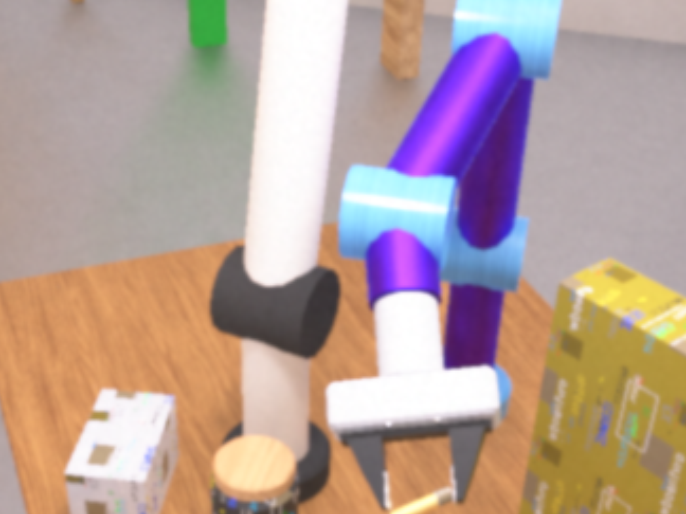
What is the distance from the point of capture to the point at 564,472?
0.899 meters

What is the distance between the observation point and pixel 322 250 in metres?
1.407

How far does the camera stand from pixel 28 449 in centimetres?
106.9

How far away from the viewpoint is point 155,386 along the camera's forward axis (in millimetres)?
1161

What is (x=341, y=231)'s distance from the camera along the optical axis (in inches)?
32.19

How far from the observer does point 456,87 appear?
85.1 cm

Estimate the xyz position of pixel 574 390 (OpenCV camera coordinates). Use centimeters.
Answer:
(18.0, 10.4, 85.9)

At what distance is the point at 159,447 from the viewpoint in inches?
38.66

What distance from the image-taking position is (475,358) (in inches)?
42.78

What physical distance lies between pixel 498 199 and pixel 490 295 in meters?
0.111

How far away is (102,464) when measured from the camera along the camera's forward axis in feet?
3.101

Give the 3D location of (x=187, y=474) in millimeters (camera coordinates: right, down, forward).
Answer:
(-149, 209, 1047)

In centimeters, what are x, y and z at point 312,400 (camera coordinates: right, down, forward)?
(-3.2, 15.1, 114.9)
